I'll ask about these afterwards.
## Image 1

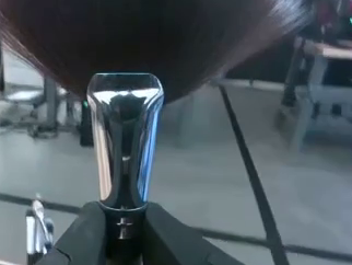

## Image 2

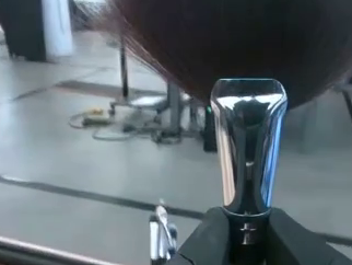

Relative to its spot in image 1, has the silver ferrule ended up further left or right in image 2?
right
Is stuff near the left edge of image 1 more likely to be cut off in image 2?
no
